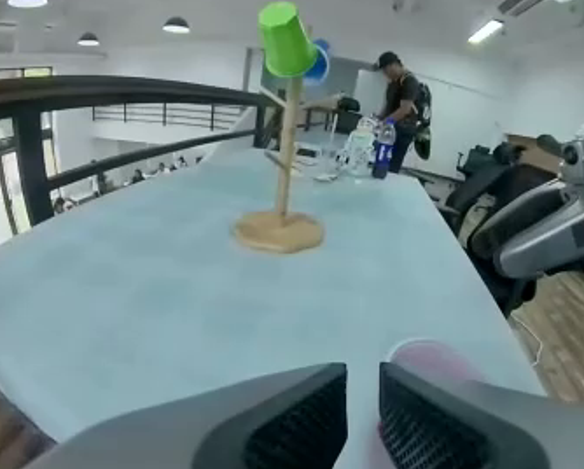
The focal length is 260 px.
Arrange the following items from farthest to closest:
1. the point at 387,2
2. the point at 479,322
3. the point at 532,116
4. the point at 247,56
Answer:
the point at 247,56, the point at 387,2, the point at 532,116, the point at 479,322

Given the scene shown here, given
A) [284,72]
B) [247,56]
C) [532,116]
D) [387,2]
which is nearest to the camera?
[284,72]

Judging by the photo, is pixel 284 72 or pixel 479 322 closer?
pixel 479 322

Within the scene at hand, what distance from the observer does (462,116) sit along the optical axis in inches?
181.59

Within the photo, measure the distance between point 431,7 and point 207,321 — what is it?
20.210 ft

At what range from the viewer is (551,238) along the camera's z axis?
0.407ft

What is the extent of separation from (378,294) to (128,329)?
30.1 centimetres

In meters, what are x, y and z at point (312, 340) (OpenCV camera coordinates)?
(0.018, 0.112, 0.270)

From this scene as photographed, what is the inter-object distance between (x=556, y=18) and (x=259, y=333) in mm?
5098

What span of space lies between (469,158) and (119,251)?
6150 millimetres

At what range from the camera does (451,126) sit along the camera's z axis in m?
4.79

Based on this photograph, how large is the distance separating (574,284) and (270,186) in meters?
3.18

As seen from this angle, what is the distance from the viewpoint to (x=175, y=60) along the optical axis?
5.50 m

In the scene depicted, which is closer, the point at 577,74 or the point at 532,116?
the point at 577,74

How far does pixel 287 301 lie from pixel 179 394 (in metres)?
0.16

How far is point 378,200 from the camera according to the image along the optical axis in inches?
28.61

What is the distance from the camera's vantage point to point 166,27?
4.48 meters

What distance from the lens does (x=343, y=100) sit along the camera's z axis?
3.65 m

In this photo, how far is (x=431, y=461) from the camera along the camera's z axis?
66mm

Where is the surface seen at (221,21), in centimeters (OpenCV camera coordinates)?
(-176.8, -450.8, 493.6)

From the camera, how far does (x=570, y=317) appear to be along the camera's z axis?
1.31m

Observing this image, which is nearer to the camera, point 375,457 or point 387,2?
point 375,457

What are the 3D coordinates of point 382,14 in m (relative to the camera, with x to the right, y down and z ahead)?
(1.552, -4.481, 4.206)
